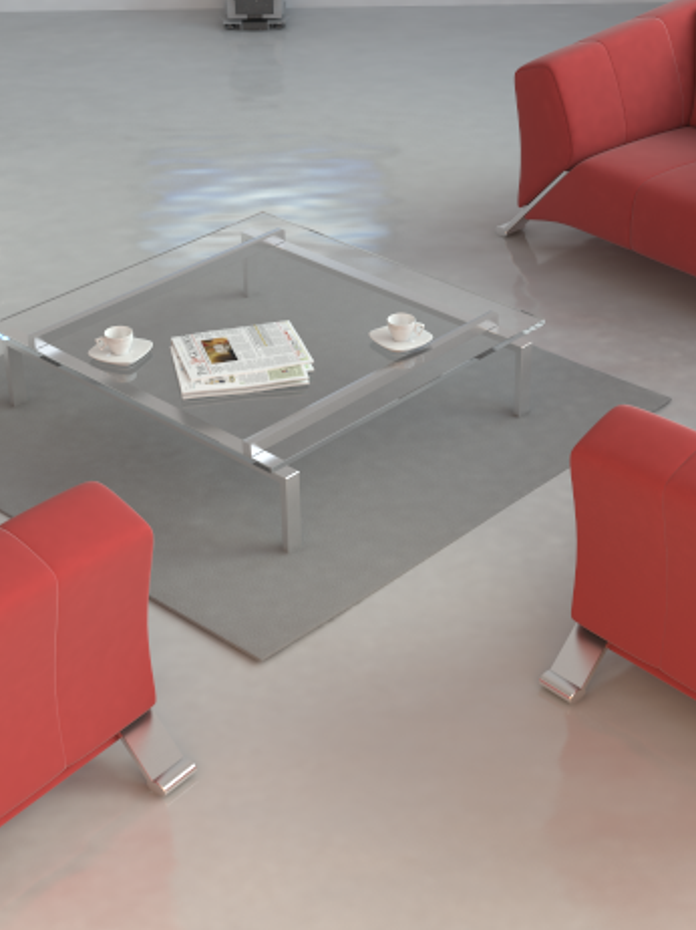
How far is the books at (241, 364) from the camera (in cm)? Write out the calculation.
Endpoints: (175, 369), (309, 351)
Physical size: about 36.9 cm
Size in the image = sqrt((309 - 175)^2 + (369 - 351)^2) = 135 px
Focal length: about 1780 px
Depth = focal length * physical size / size in the image = 1780 * 36.9 / 135 = 486.5 cm
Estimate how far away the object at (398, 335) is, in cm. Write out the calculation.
Endpoints: (376, 345), (413, 316)
Physical size: about 13.2 cm
Size in the image = sqrt((413 - 376)^2 + (345 - 316)^2) = 47 px
Depth = focal length * physical size / size in the image = 1780 * 13.2 / 47 = 499.9 cm
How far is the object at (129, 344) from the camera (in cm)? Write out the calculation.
Endpoints: (97, 336), (140, 362)
Physical size: about 13.7 cm
Size in the image = sqrt((140 - 97)^2 + (362 - 336)^2) = 50 px
Depth = focal length * physical size / size in the image = 1780 * 13.7 / 50 = 487.7 cm
